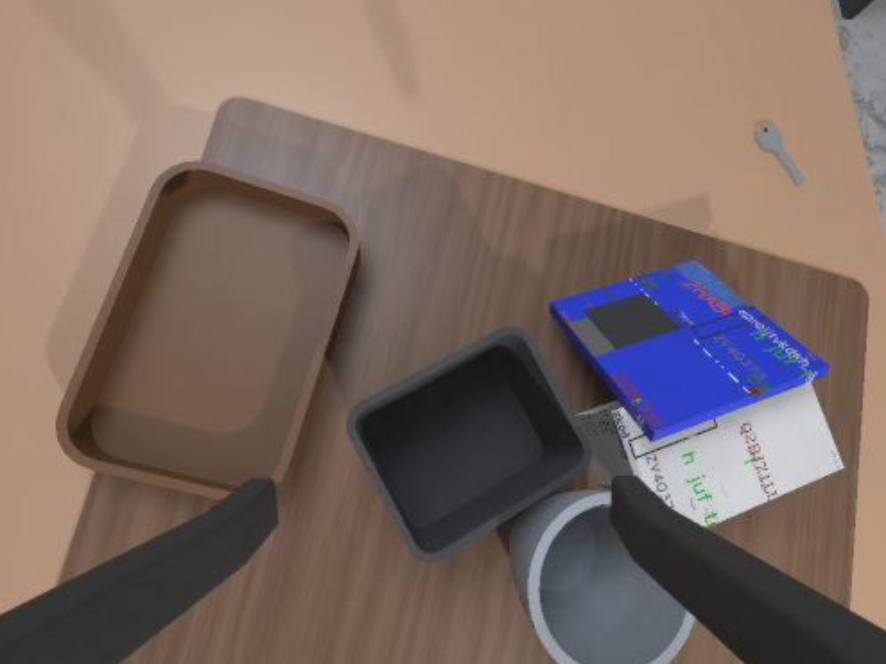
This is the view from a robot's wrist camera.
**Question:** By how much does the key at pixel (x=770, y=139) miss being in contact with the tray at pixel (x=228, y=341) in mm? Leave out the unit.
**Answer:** 290

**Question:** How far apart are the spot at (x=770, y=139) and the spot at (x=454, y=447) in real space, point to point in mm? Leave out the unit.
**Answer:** 313

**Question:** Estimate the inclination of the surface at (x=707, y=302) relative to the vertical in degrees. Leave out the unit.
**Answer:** 52

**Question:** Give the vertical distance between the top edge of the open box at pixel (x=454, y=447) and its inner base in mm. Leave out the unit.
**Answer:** 59

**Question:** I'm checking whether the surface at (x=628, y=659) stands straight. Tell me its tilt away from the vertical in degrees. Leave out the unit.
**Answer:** 3

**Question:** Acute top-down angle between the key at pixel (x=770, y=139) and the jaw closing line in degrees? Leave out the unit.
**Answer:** 55

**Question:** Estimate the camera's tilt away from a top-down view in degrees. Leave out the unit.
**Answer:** 14

